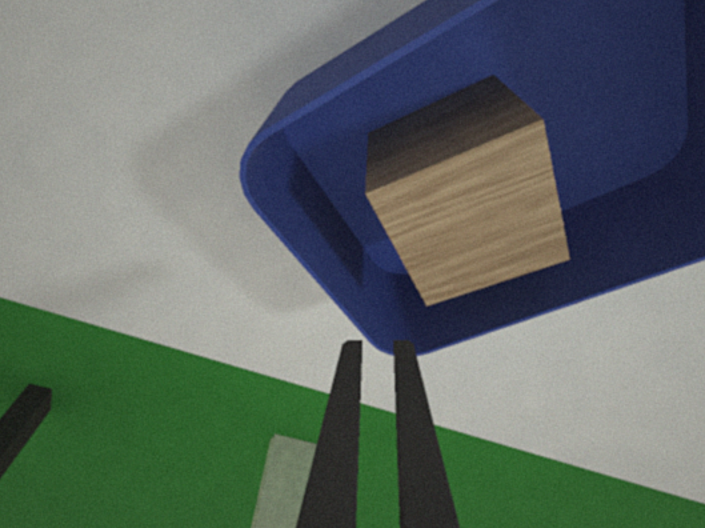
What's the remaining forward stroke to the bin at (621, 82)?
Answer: 103 millimeters more.
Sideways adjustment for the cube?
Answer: 31 millimeters right to line up with the cube.
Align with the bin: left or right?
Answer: Right, that's it.
